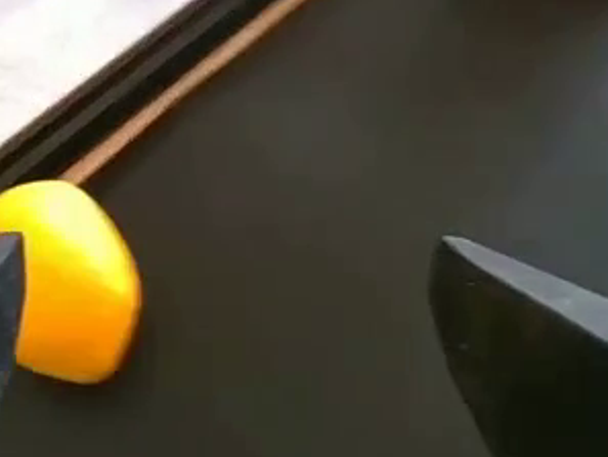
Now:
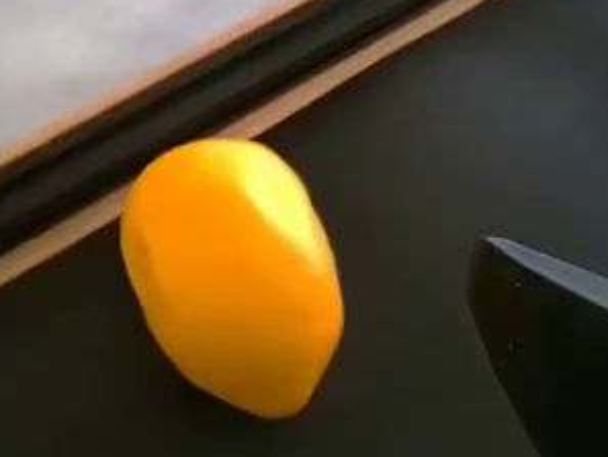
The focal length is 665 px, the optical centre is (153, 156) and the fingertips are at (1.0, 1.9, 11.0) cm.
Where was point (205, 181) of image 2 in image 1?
[15, 216]
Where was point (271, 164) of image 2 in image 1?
[67, 195]
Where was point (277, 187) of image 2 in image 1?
[72, 210]
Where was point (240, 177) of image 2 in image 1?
[40, 209]
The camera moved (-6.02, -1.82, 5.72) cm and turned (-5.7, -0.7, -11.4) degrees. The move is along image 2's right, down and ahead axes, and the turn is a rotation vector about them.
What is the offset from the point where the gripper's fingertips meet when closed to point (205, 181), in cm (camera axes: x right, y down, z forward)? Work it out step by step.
Match in image 1: (15, 216)
Lens distortion: small
With the camera's turn undone = (15, 216) rotated by (5.7, 0.7, 11.4) degrees = (21, 123)
Parallax in x = 21 - 205 = -184 px
Pixels from centre = 21 - 153 = -132 px
Depth = (focal length * move right - pixels from centre * move ahead) / parallax = (665 * (-6.02) - (-132) * 5.72) / (-184) = (-4003.3 - (-755.04)) / (-184) = -3248.26 / (-184) = 17.7 cm
Right of the camera = (x - centre x) * depth / focal length = (205 - 153) * 17.7 / 665 = 1.4 cm
Down from the camera = (y - centre y) * depth / focal length = (181 - 156) * 17.7 / 665 = 0.7 cm
From the fingertips = (right, down, depth) - fingertips = (1.4, 0.7, 17.7) - (1.0, 1.9, 11.0) = (0.4, -1.2, 6.7) cm
Between the fingers? no
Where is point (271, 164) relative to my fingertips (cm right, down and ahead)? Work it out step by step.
Match in image 1: (67, 195)
Lens distortion: small
With the camera's turn undone = (67, 195) rotated by (5.7, 0.7, 11.4) degrees = (76, 112)
Parallax in x = 76 - 271 = -195 px
Pixels from centre = 76 - 153 = -77 px
Depth = (focal length * move right - pixels from centre * move ahead) / parallax = (665 * (-6.02) - (-77) * 5.72) / (-195) = (-4003.3 - (-440.44)) / (-195) = -3562.86 / (-195) = 18.3 cm
Right of the camera = (x - centre x) * depth / focal length = (271 - 153) * 18.3 / 665 = 3.2 cm
Down from the camera = (y - centre y) * depth / focal length = (164 - 156) * 18.3 / 665 = 0.2 cm
From the fingertips = (right, down, depth) - fingertips = (3.2, 0.2, 18.3) - (1.0, 1.9, 11.0) = (2.2, -1.7, 7.3) cm
Between the fingers? no
